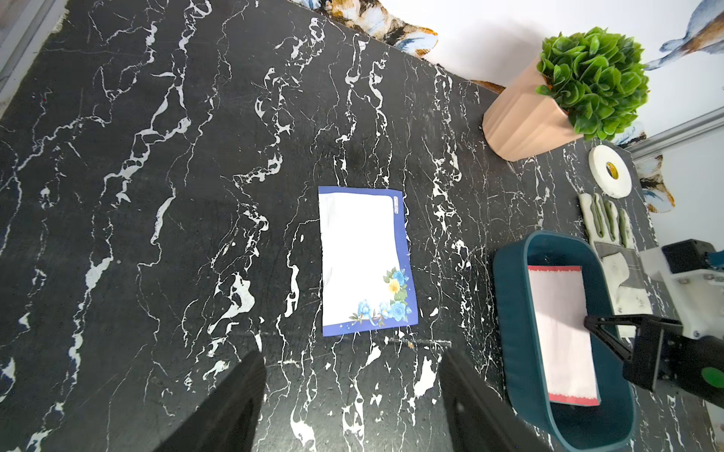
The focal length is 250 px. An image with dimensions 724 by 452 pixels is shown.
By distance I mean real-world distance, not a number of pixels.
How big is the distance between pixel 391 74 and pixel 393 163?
0.156 m

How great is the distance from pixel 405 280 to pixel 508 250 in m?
0.160

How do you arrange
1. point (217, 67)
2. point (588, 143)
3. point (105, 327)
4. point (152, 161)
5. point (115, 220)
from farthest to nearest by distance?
point (588, 143) > point (217, 67) > point (152, 161) > point (115, 220) > point (105, 327)

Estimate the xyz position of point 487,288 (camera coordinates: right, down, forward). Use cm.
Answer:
(19.7, 9.3, 37.3)

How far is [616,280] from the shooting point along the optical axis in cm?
47.4

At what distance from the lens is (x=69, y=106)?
0.821 ft

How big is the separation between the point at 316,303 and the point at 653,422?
0.608m

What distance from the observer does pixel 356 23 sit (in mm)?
435

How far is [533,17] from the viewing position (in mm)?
410

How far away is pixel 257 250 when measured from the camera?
0.901ft

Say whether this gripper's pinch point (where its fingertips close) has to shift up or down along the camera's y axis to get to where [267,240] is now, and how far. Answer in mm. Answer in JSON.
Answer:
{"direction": "up", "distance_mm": 31}

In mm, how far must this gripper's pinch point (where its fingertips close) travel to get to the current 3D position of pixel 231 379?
42

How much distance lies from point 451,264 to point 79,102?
1.511 ft

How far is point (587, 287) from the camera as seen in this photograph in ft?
1.257

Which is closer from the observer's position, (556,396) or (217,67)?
(217,67)

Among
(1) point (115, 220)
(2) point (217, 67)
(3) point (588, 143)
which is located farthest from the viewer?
(3) point (588, 143)

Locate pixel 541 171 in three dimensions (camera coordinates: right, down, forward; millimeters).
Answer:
(367, -91, 494)

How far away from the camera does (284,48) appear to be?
356mm

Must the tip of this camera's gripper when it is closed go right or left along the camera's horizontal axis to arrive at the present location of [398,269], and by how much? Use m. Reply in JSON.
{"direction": "right", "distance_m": 0.056}

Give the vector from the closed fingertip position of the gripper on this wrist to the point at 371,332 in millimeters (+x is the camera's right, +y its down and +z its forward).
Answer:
(20, 71, 199)

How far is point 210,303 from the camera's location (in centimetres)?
24.8

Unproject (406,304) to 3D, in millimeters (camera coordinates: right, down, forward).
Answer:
(65, 97, 313)

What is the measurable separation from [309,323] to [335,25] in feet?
1.367

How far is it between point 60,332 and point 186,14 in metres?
0.350

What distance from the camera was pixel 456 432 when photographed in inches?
3.12

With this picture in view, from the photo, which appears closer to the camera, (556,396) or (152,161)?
(152,161)

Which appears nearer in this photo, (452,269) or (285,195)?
(285,195)
